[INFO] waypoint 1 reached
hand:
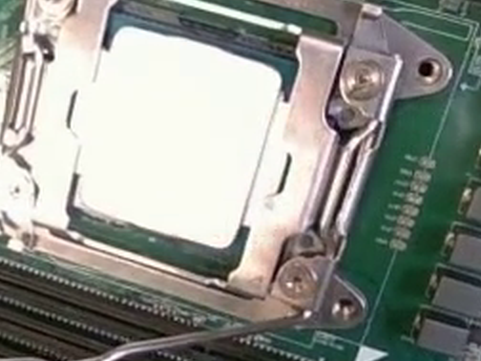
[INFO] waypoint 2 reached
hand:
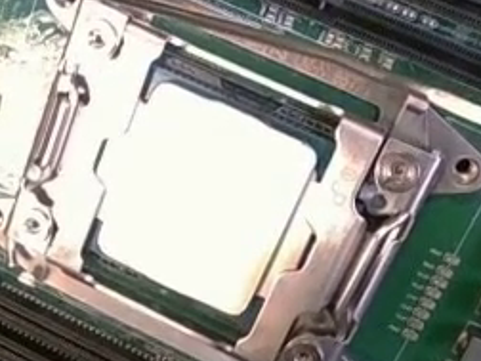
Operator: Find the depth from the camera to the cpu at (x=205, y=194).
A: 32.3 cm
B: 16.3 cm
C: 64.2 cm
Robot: B
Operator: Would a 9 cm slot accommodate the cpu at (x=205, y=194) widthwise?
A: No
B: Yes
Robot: B
